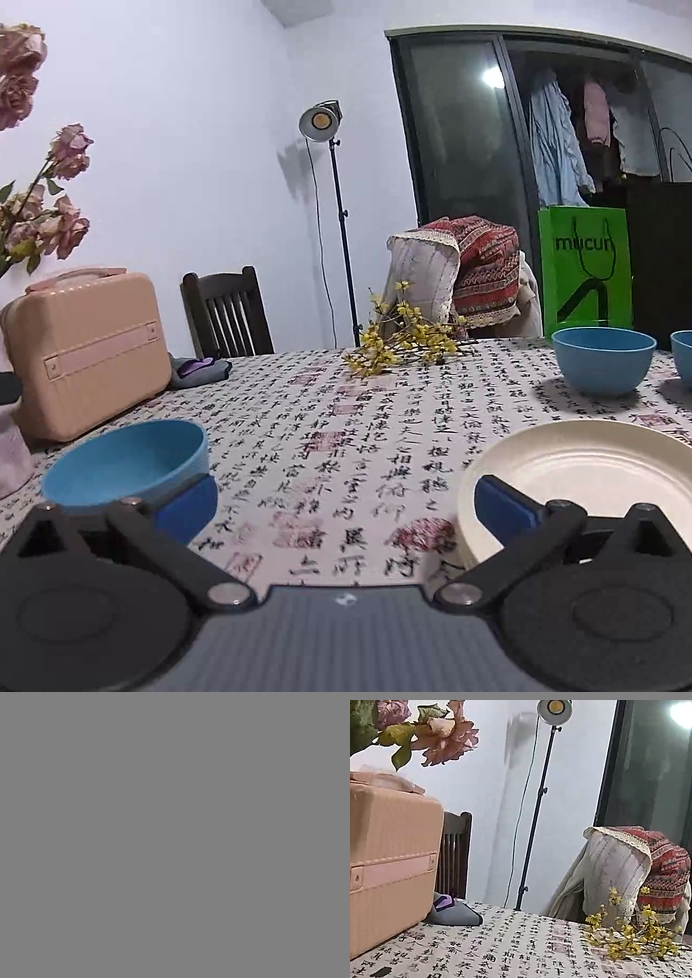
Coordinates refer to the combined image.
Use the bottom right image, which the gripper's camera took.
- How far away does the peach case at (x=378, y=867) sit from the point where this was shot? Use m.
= 0.447
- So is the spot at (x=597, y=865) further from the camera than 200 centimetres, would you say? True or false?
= false
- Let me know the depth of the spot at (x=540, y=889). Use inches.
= 82.3
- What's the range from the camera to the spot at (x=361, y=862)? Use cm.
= 40.3
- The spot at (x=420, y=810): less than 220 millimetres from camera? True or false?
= false
